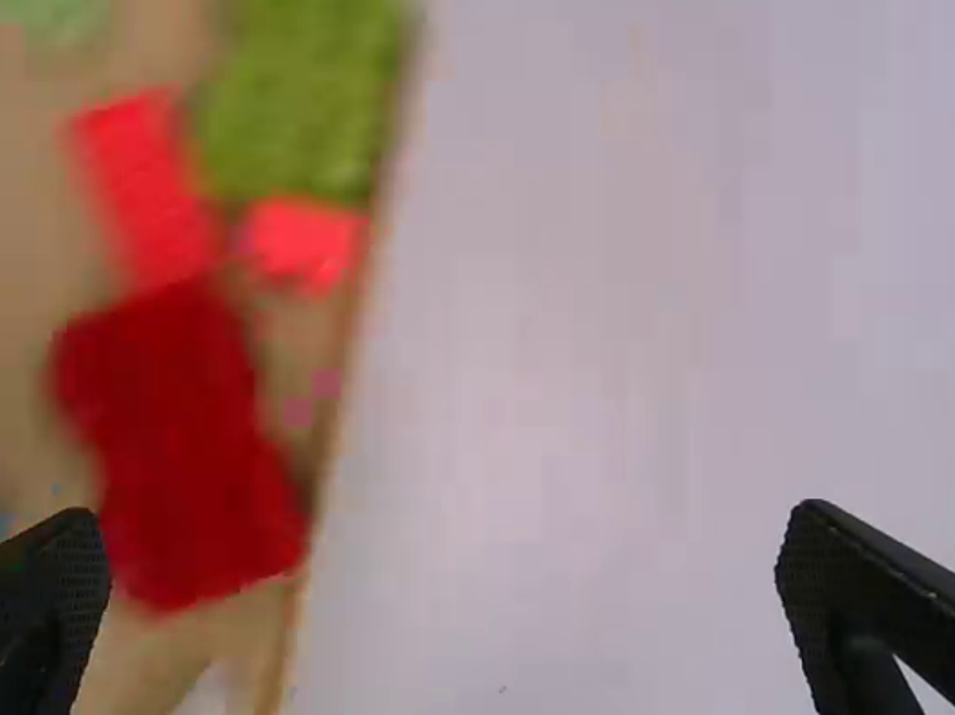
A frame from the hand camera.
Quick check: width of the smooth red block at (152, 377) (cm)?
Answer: 4.8
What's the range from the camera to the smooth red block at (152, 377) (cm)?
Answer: 22.0
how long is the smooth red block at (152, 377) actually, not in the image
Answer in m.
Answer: 0.098
